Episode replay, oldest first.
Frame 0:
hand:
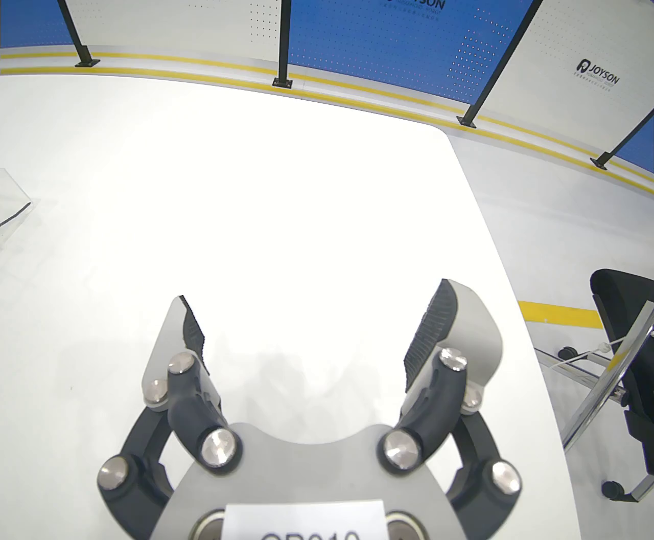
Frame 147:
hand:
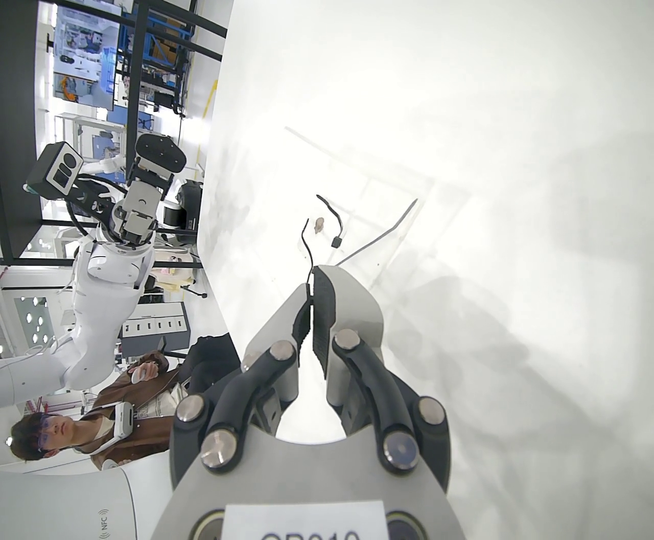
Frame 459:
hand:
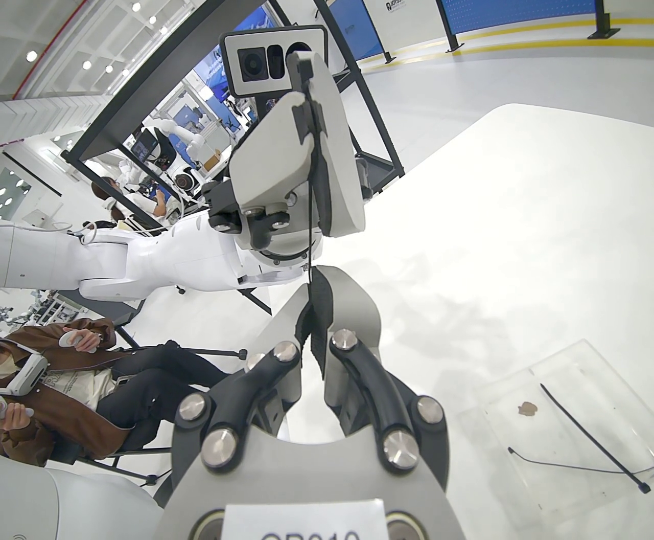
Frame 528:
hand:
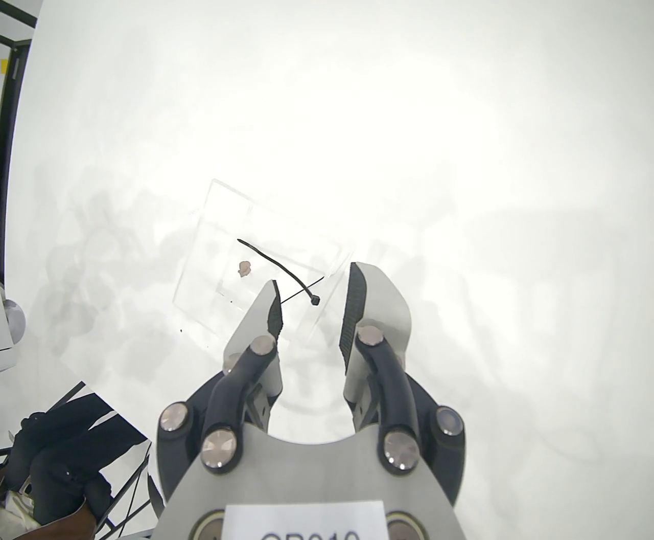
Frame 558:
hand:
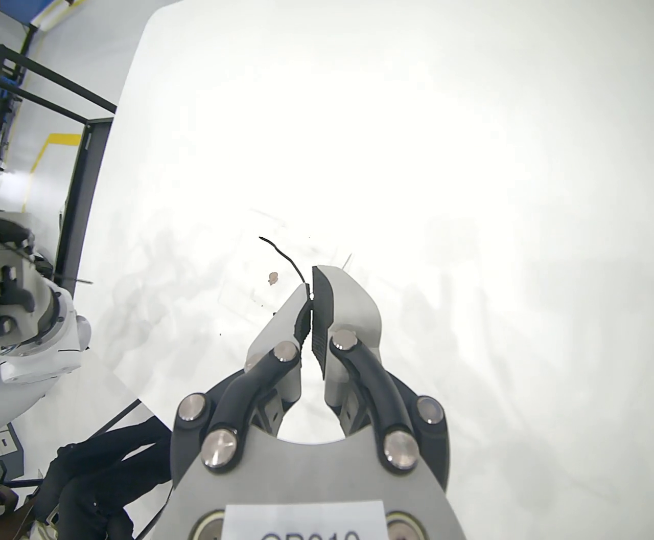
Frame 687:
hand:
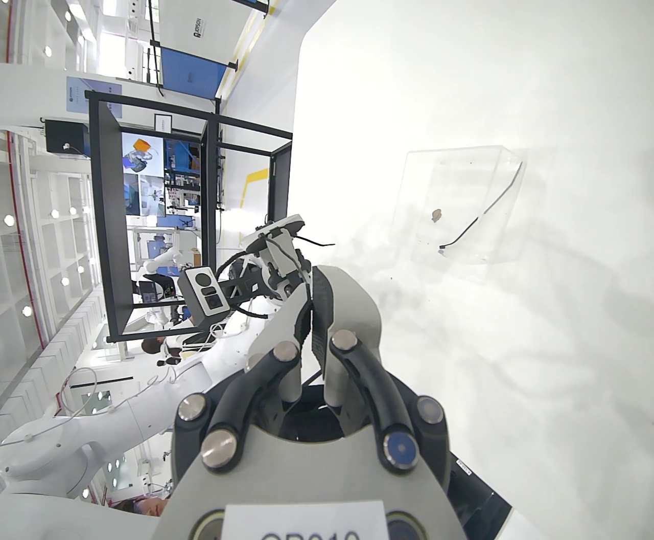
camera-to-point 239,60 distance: 306.5 cm
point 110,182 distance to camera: 76.8 cm
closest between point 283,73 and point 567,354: Point 567,354
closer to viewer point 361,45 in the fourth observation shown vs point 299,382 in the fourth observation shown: Point 361,45 in the fourth observation shown
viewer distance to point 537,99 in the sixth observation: 18.1 cm
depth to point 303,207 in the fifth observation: 24.8 cm
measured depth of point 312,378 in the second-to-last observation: 23.4 cm
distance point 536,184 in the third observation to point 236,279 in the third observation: 41.4 cm
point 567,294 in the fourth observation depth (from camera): 13.9 cm
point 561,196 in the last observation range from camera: 17.4 cm
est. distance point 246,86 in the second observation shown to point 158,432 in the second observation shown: 130.4 cm
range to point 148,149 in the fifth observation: 35.3 cm
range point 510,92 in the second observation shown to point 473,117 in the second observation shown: 1.7 cm
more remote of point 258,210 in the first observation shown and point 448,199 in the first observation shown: Point 448,199 in the first observation shown
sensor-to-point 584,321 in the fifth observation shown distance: 15.5 cm
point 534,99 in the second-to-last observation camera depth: 17.1 cm
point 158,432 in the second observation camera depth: 100.8 cm
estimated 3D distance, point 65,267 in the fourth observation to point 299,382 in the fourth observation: 30.8 cm
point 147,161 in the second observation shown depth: 31.1 cm
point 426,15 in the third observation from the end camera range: 14.4 cm
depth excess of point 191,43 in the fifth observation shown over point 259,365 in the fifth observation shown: 26.1 cm
